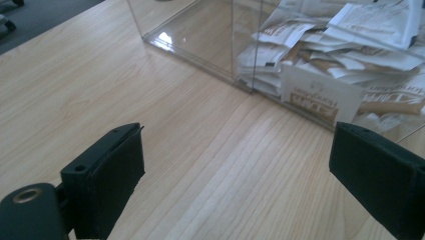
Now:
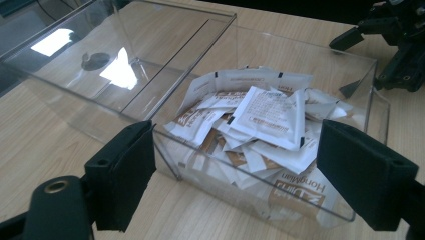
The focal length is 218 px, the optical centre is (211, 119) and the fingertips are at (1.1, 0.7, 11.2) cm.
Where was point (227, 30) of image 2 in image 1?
out of view
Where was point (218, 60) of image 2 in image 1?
out of view
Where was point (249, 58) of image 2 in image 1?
out of view
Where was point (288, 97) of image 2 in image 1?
[396, 5]
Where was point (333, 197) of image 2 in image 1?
out of view
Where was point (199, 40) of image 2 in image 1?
out of view
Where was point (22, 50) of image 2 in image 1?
out of view
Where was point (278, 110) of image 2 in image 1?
[381, 18]
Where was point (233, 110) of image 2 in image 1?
[324, 24]
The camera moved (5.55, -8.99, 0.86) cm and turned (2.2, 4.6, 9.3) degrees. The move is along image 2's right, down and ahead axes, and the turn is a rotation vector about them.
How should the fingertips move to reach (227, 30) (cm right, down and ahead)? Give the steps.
Match in image 1: out of view, so can't triangulate
Depth ~ 21.4 cm
Right of the camera = (x - centre x) * depth / focal length = (227 - 211) * 21.4 / 218 = 1.6 cm
Down from the camera = (y - centre y) * depth / focal length = (30 - 119) * 21.4 / 218 = -8.7 cm
From the fingertips = (right, down, depth) - fingertips = (1.6, -8.7, 21.4) - (1.1, 0.7, 11.2) = (0.5, -9.4, 10.2) cm
Between the fingers? no
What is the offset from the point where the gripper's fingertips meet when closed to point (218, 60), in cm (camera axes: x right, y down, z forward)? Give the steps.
Match in image 1: out of view, so can't triangulate
Depth ~ 22.4 cm
Right of the camera = (x - centre x) * depth / focal length = (218 - 211) * 22.4 / 218 = 0.7 cm
Down from the camera = (y - centre y) * depth / focal length = (60 - 119) * 22.4 / 218 = -6.1 cm
From the fingertips = (right, down, depth) - fingertips = (0.7, -6.1, 22.4) - (1.1, 0.7, 11.2) = (-0.4, -6.8, 11.2) cm
Between the fingers? no
